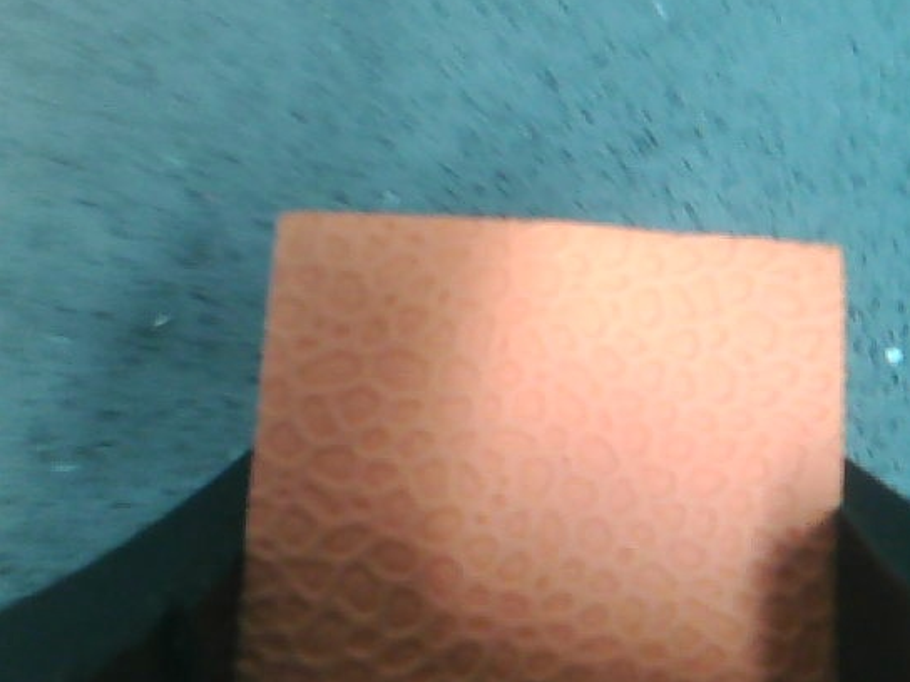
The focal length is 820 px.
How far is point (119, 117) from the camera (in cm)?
20.0
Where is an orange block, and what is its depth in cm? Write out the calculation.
Pixel: (549, 445)
Edge pixels: (255, 461), (842, 479)
Size in pixels = sqrt((842 - 255)^2 + (479 - 461)^2) = 587 px
True size ≈ 6.1 cm
Distance from the camera = focal length * true size / size in pixels = 820 * 6.1 / 587 = 8.5 cm
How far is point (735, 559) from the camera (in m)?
0.084
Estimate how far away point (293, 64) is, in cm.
20.6
